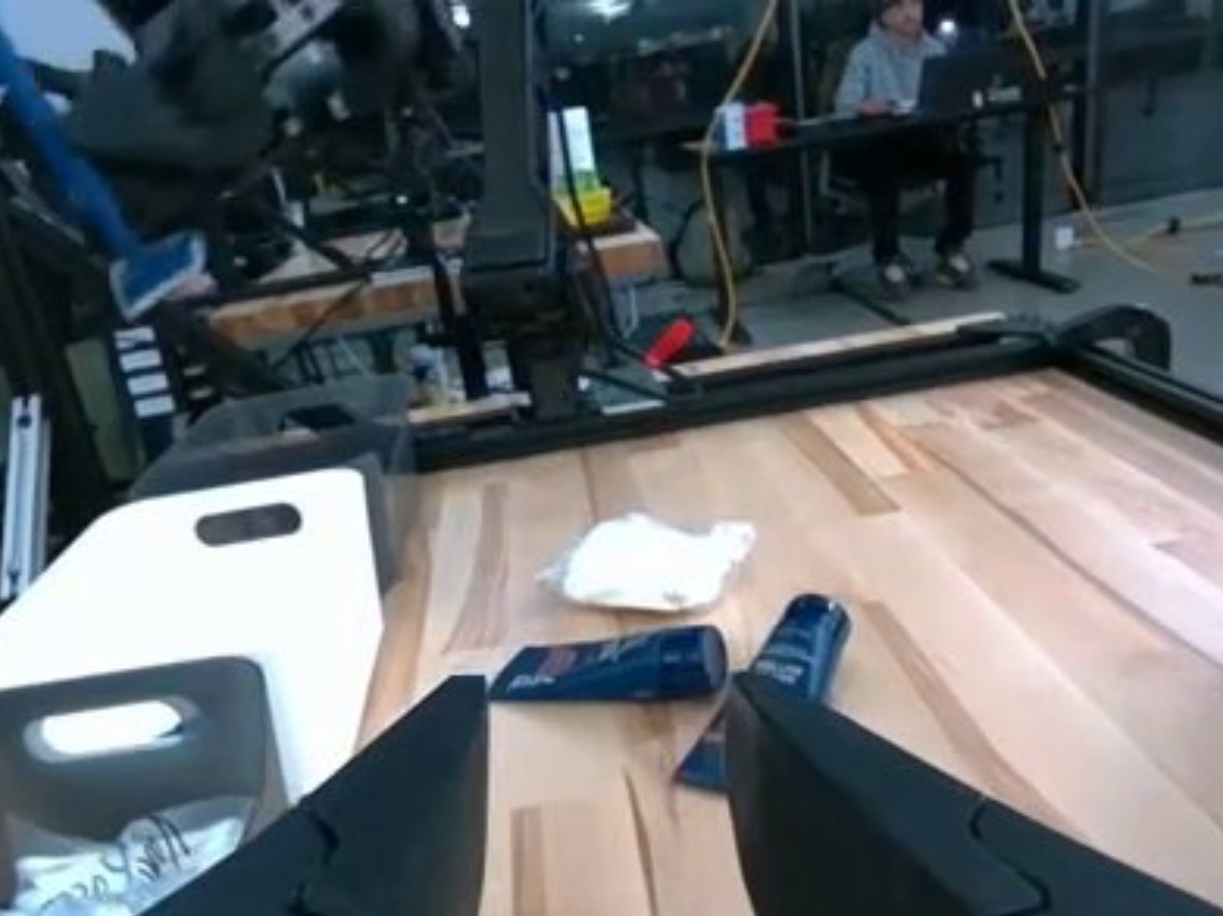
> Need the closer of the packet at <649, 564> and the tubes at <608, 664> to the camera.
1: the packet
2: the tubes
2
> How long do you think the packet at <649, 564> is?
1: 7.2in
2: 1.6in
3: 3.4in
3
